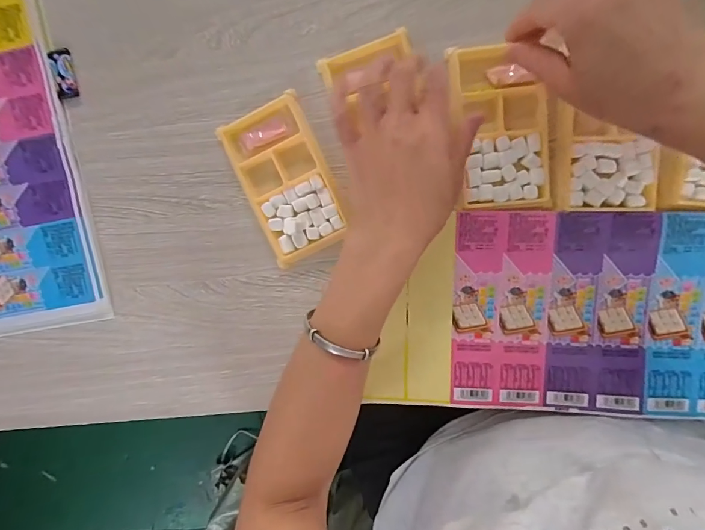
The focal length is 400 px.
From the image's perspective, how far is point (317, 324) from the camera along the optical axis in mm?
285

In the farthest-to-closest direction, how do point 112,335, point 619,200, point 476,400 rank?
point 112,335 → point 476,400 → point 619,200

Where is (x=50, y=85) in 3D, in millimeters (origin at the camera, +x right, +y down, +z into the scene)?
(-289, -171, 379)

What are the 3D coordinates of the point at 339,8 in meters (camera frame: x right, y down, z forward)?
(-0.011, -0.219, 0.340)

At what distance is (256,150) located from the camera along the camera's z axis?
0.35m

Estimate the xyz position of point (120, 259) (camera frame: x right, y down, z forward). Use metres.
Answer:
(-0.223, -0.005, 0.381)

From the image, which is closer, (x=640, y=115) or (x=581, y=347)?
(x=640, y=115)

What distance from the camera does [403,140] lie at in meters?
0.26

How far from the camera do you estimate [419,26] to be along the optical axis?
33.5cm

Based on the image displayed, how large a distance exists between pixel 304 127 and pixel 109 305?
10.01 inches

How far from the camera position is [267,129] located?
353 mm

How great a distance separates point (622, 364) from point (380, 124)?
284 millimetres

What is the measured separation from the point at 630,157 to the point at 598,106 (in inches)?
4.00

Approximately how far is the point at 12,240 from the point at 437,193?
1.343 feet

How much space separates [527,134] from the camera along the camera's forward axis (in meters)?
0.32

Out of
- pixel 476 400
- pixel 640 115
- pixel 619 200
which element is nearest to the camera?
pixel 640 115

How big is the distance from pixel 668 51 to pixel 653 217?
0.472ft

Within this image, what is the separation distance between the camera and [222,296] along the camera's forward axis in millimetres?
373

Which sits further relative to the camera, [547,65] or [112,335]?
[112,335]

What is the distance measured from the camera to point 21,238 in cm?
38.7

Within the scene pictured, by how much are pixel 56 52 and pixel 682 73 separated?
0.50m

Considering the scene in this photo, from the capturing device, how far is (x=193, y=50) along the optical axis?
36.4cm

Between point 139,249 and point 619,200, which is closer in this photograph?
point 619,200
